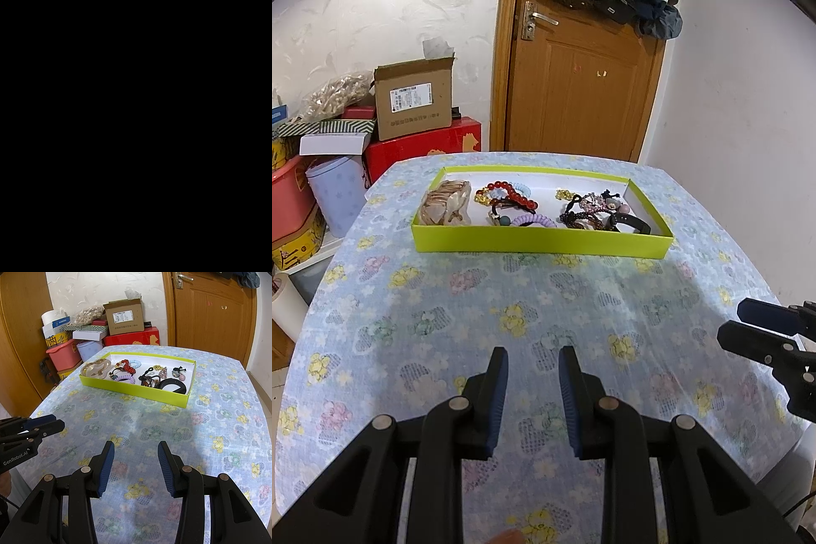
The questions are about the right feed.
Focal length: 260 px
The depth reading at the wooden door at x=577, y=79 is 35.1 inches.
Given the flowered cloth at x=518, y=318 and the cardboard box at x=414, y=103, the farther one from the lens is the cardboard box.
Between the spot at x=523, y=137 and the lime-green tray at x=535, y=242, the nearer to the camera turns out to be the lime-green tray at x=535, y=242.
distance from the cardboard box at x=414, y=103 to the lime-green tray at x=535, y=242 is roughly 28.2 inches
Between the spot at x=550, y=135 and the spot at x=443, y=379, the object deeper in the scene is the spot at x=550, y=135.
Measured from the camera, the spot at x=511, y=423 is 5.6 inches away.
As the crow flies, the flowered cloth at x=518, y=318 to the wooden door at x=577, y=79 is 44.7 inches.
